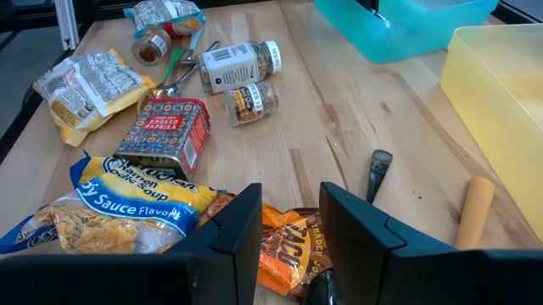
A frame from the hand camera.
fingertip-to-orange snack packet at x=294, y=257 distance (centimetres): 12
fingertip-to-seasoning jar at x=234, y=66 distance (centimetres): 27
